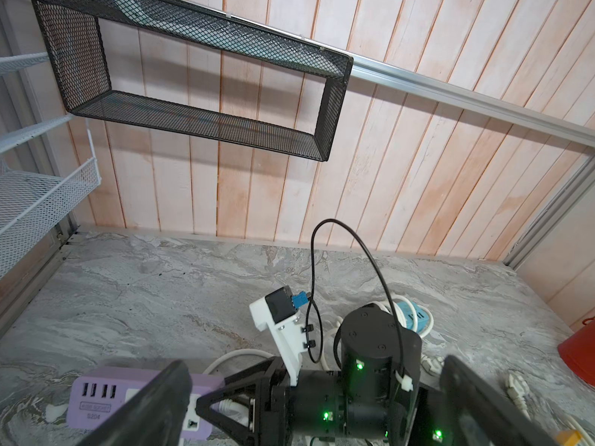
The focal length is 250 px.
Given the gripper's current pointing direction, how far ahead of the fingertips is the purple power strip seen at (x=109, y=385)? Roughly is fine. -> 12 centimeters.
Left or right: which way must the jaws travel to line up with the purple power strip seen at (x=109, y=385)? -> Left.
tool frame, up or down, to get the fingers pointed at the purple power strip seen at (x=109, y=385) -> Down.
